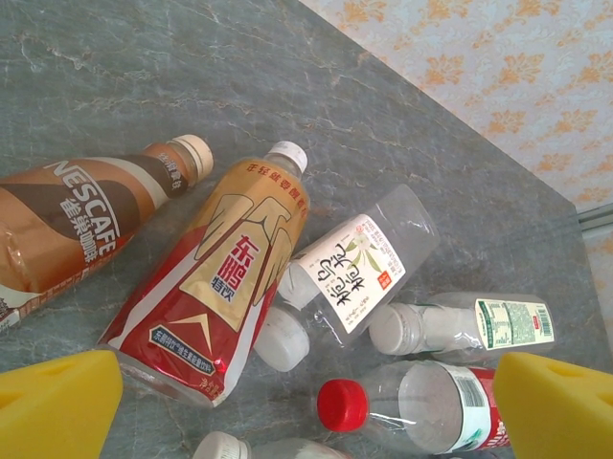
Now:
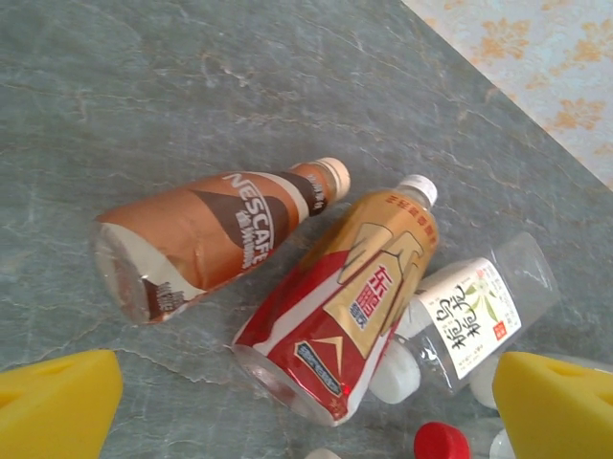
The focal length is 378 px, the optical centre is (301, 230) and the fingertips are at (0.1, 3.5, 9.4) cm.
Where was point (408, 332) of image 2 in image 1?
[294, 298]
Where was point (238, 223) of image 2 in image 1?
[65, 212]
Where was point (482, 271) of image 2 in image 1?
[361, 226]
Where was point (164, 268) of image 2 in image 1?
out of view
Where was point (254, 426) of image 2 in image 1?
[141, 426]
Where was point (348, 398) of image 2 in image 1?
[224, 374]
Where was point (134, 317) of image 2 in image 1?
out of view
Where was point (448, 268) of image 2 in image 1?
[332, 229]
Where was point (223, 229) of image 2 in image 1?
[44, 221]
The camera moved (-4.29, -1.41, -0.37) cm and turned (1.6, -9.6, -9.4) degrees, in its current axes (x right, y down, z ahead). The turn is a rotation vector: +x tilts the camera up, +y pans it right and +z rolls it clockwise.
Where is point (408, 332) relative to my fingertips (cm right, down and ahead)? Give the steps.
Same point in image 1: (294, 298)
Lens distortion: small
Corrected for the turn = (294, 298) rotated by (-1.6, 9.6, 9.4) degrees = (345, 313)
Disparity in x = 345 - 408 = -63 px
Pixels from centre = 345 - 301 = 44 px
Depth = (focal length × move right - pixels from centre × move ahead) / disparity = (378 × (-4.29) - 44 × (-0.37)) / (-63) = (-1621.62 - (-16.28)) / (-63) = -1605.34 / (-63) = 25.5 cm
Right of the camera = (x - centre x) × depth / focal length = (408 - 301) × 25.5 / 378 = 7.2 cm
Down from the camera = (y - centre y) × depth / focal length = (332 - 230) × 25.5 / 378 = 6.9 cm
Offset = (right, down, depth) - fingertips = (7.2, 6.9, 25.5) - (0.1, 3.5, 9.4) = (7.1, 3.4, 16.1) cm
Between the fingers? no
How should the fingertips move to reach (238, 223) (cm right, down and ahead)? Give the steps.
Same point in image 1: (65, 212)
Lens distortion: small
Corrected for the turn = (65, 212) rotated by (-1.6, 9.6, 9.4) degrees = (150, 193)
Disparity in x = 150 - 238 = -88 px
Pixels from centre = 150 - 301 = -151 px
Depth = (focal length × move right - pixels from centre × move ahead) / disparity = (378 × (-4.29) - (-151) × (-0.37)) / (-88) = (-1621.62 - 55.87) / (-88) = -1677.49 / (-88) = 19.1 cm
Right of the camera = (x - centre x) × depth / focal length = (238 - 301) × 19.1 / 378 = -3.2 cm
Down from the camera = (y - centre y) × depth / focal length = (223 - 230) × 19.1 / 378 = -0.4 cm
Offset = (right, down, depth) - fingertips = (-3.2, -0.4, 19.1) - (0.1, 3.5, 9.4) = (-3.3, -3.9, 9.7) cm
Between the fingers? no
